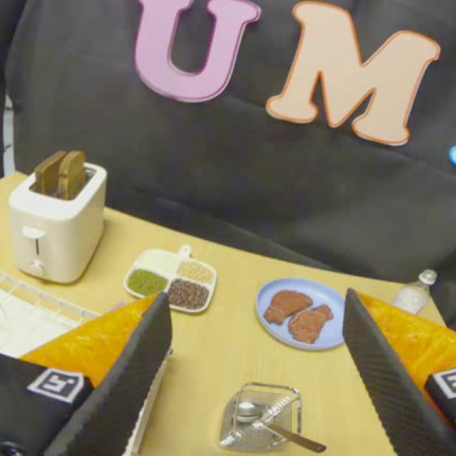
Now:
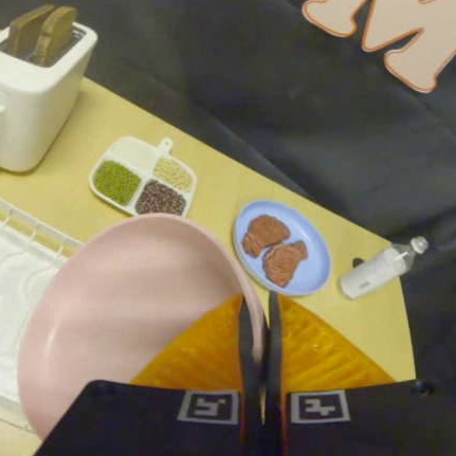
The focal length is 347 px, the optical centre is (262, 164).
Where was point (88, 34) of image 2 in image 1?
[98, 171]
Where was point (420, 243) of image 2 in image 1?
[428, 275]
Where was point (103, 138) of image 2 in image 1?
[130, 252]
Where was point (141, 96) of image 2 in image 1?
[162, 213]
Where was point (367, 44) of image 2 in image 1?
[333, 121]
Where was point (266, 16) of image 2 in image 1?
[239, 121]
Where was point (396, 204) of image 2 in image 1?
[413, 251]
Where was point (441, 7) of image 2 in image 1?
[382, 62]
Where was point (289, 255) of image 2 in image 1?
[313, 318]
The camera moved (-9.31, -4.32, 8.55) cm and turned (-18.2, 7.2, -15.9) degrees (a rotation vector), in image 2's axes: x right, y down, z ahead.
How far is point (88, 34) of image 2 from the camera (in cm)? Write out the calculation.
Same point in image 1: (98, 171)
Lens distortion: too large to triangulate
Estimated depth ≈ 49.0 cm
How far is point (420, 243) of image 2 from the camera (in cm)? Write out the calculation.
Same point in image 1: (428, 275)
Lens distortion: too large to triangulate
Estimated depth ≈ 54.3 cm
